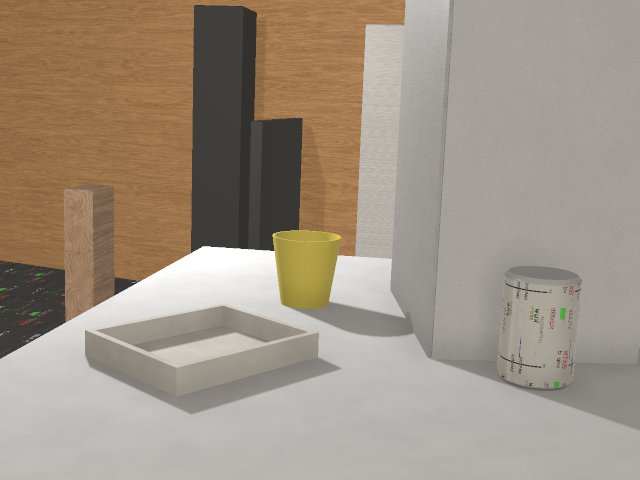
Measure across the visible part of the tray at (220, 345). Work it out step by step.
Real span ≈ 20.6 cm
Opposite edges: (111, 366), (308, 329)
Span in pixels = √((308 − 111)² + (366 − 329)²) = 200 px
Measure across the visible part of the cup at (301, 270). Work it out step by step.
Real span ≈ 7.4 cm
Opposite edges: (277, 270), (334, 270)
Span in pixels = 334 − 277 = 57 px
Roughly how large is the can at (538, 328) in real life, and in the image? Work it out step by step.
Real span ≈ 12.0 cm
Opposite edges: (533, 389), (544, 267)
Span in pixels = √((544 − 533)² + (389 − 267)²) = 122 px
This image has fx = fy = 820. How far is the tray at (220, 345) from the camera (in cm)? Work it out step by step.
Depth = focal length × real span ÷ span in pixels = 820 × 20.6 ÷ 200 = 84.5 cm
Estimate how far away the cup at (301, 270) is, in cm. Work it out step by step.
Depth = focal length × real span ÷ span in pixels = 820 × 7.4 ÷ 57 = 106.5 cm
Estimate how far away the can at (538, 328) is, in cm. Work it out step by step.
Depth = focal length × real span ÷ span in pixels = 820 × 12.0 ÷ 122 = 80.7 cm
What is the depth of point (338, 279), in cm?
126.4
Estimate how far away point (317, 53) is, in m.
3.98
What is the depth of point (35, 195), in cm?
482.4
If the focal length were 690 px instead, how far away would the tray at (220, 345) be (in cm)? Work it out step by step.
Depth = focal length × real span ÷ span in pixels = 690 × 20.6 ÷ 200 = 71.1 cm
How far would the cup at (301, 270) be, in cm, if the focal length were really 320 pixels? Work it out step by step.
Depth = focal length × real span ÷ span in pixels = 320 × 7.4 ÷ 57 = 41.5 cm
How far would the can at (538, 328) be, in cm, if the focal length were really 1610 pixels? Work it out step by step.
Depth = focal length × real span ÷ span in pixels = 1610 × 12.0 ÷ 122 = 158.4 cm
